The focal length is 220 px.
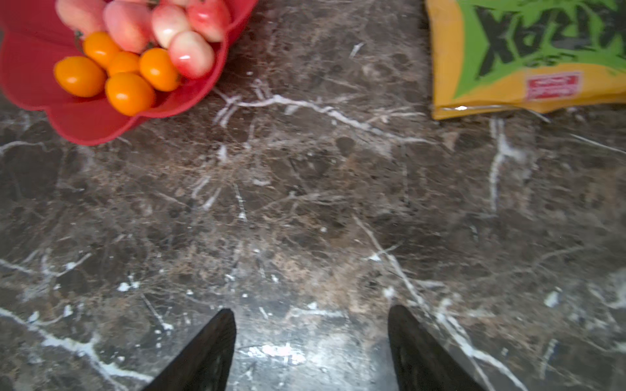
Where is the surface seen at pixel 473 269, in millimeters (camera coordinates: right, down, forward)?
(123, 54, 167)

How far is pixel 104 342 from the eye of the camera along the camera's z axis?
20.1 centimetres

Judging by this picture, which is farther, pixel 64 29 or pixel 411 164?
pixel 64 29

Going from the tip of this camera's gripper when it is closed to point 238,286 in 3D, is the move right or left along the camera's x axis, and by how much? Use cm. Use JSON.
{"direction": "left", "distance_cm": 6.4}

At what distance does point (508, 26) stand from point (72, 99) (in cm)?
37.1

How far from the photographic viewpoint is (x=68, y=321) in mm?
209

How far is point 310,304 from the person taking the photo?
0.592ft

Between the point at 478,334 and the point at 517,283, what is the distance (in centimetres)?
4.5

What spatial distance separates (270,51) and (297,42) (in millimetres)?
27

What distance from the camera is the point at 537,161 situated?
0.557ft

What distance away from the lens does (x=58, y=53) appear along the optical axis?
21.2cm

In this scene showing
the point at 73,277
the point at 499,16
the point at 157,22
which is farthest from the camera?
the point at 73,277

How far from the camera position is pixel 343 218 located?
18.5cm

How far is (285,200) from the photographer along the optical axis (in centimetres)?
19.3

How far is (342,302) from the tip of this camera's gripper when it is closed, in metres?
0.091

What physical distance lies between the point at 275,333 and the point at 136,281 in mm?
139

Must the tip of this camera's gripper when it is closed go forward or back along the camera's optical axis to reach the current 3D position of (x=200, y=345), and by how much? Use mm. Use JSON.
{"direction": "back", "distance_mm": 24}

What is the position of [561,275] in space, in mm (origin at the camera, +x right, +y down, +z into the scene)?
(182, 55, 159)

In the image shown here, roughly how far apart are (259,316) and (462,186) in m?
0.194

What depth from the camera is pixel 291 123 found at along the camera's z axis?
20.0 centimetres

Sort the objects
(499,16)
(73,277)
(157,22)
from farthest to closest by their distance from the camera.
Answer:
(73,277) → (157,22) → (499,16)

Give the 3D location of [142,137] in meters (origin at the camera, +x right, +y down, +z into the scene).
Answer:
(-0.171, -0.054, 0.221)

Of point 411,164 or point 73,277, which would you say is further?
point 73,277

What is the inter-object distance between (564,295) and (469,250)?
0.221 feet

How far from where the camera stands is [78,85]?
0.646 ft

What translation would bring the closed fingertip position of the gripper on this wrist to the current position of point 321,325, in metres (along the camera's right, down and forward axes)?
(0.008, 0.048, 0.082)
